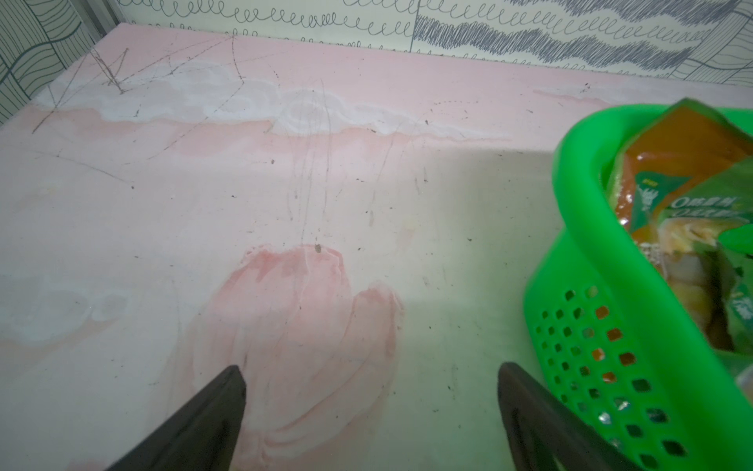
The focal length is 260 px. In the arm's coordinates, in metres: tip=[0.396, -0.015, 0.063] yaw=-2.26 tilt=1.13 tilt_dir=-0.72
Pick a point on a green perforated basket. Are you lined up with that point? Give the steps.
Green perforated basket: at (631, 365)
Spot straight below the gripper: (365, 398)
Error right in the image ≈ 0.088 m
Error up in the image ≈ 0.002 m
Image right, in the arm's axes = (cos(yaw), sin(yaw)) = (cos(-2.26), sin(-2.26)) = (-0.636, -0.772)
Image up, in the arm's axes = (-sin(yaw), cos(yaw)) = (0.772, -0.636)
Move = error right × image right + error up × image up = 0.088 × (-0.636, -0.772) + 0.002 × (0.772, -0.636) = (-0.054, -0.069) m
New position = tip + move = (0.396, -0.015) + (-0.054, -0.069) = (0.342, -0.084) m
Length of the move = √((-0.054)² + (-0.069)²) = 0.088 m
Lined up (within 0.02 m)? 0.088 ≥ 0.02, so no
